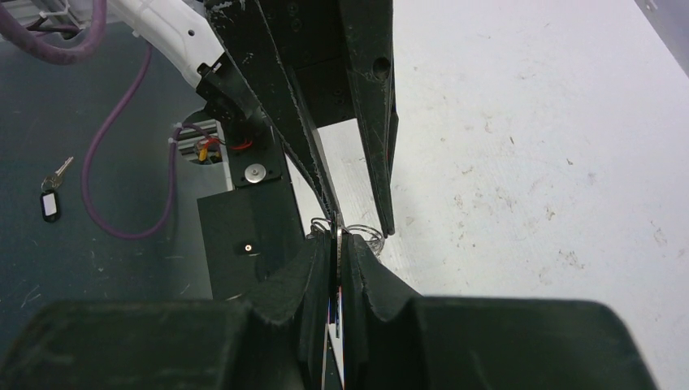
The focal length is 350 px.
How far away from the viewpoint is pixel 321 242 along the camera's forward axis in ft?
0.411

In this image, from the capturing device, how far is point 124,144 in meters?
0.519

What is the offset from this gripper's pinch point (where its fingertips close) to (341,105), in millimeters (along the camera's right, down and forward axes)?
(3, -65, 35)

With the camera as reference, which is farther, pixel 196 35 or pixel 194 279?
pixel 194 279

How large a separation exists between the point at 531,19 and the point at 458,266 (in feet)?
1.581

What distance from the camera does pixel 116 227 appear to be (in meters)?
0.478

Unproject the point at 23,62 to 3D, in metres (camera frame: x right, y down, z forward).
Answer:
(-0.511, -0.212, 0.559)

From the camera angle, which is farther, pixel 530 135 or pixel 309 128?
pixel 530 135

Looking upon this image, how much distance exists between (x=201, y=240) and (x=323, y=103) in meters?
0.364

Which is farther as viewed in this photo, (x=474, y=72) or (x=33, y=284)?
(x=474, y=72)

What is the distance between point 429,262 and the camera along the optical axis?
480 millimetres

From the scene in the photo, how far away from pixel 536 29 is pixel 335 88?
24.40 inches

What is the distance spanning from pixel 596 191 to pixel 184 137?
0.624 meters

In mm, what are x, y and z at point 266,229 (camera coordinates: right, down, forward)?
(-104, 48, 483)

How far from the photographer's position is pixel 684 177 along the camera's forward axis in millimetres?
540

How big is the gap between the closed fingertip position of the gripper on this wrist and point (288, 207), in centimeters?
35.4

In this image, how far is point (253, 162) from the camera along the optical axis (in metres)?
0.512

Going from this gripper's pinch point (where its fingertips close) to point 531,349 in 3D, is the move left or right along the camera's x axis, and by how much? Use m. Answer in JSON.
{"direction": "right", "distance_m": 0.019}

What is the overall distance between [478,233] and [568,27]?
441mm

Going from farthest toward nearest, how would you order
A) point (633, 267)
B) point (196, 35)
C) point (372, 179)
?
point (633, 267), point (196, 35), point (372, 179)

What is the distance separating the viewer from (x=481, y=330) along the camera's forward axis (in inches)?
1.23

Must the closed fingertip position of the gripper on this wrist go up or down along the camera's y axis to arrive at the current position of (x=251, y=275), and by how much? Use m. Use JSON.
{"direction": "down", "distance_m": 0.087}

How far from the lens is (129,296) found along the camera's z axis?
1.477 ft

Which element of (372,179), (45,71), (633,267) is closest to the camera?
(372,179)

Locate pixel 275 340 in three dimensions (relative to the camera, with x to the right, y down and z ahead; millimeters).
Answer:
(-9, 19, 46)

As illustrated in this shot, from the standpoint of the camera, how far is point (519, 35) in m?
0.621

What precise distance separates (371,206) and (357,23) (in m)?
0.376
